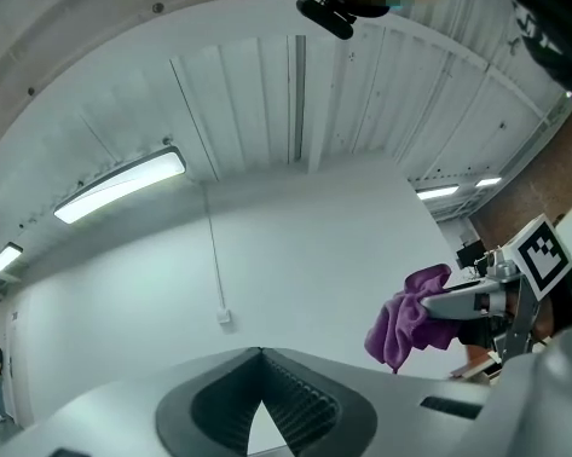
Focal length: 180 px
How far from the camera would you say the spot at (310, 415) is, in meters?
About 0.053 meters.
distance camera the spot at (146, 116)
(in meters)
About 0.952 meters.
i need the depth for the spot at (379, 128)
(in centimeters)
About 172.5 centimeters.
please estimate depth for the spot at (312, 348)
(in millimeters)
About 937 millimeters.
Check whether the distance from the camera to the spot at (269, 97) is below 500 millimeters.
No.
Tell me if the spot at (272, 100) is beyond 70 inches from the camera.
No.
